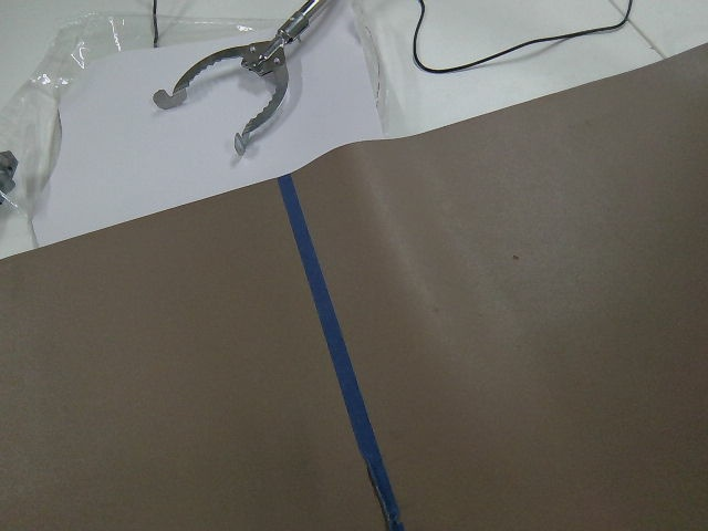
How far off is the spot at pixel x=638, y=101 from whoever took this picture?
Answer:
0.370 metres
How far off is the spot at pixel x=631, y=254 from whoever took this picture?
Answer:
0.313 metres
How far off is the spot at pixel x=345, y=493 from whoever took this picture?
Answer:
0.263 metres
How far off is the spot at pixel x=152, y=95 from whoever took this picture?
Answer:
0.559 metres
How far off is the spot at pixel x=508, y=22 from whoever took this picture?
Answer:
0.585 metres
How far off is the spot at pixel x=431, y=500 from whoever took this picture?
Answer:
0.258 metres
